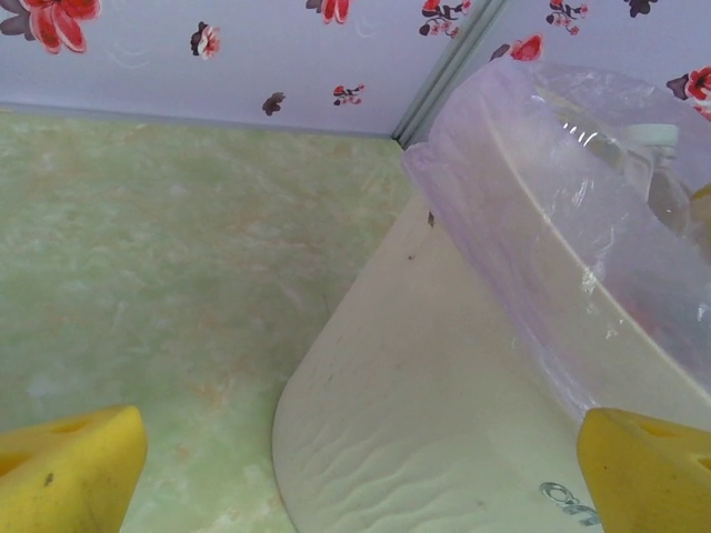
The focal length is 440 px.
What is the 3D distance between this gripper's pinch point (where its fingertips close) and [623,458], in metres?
0.051

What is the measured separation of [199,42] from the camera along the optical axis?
53.0 centimetres

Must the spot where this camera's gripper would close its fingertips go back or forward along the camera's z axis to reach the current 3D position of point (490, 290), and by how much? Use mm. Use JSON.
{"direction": "forward", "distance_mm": 66}

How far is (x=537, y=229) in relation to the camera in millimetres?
143

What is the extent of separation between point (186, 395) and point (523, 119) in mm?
316

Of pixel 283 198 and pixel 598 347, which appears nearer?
pixel 598 347

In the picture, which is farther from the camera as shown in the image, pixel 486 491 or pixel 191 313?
pixel 191 313

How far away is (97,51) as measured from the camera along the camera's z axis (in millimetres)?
476

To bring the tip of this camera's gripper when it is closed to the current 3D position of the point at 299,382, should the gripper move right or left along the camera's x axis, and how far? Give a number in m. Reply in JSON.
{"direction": "left", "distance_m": 0.044}

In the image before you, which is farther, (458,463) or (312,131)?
(312,131)

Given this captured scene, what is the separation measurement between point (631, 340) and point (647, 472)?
0.201 ft

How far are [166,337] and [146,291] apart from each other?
4.9 cm

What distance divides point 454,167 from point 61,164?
42.2 cm

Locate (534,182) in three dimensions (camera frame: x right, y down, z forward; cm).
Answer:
(6.1, -2.8, 14.8)

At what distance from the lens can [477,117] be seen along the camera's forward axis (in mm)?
173

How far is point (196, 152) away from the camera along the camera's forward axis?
1.773 feet

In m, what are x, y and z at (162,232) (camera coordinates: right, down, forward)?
(-0.195, -0.034, 0.439)

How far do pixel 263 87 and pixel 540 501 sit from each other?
24.18 inches

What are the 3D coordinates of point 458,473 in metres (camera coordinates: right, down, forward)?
(0.046, 0.093, 0.195)

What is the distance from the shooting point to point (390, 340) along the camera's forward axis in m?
0.226

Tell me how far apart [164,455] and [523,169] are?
307 mm

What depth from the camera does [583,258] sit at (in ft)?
0.440

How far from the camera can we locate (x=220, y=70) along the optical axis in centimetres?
57.3

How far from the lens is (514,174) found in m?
0.151

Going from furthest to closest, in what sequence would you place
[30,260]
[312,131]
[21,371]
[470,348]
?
[312,131] > [30,260] > [21,371] > [470,348]

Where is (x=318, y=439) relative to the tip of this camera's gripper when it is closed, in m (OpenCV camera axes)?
(-0.025, 0.084, 0.190)

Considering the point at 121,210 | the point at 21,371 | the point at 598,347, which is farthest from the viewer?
the point at 121,210
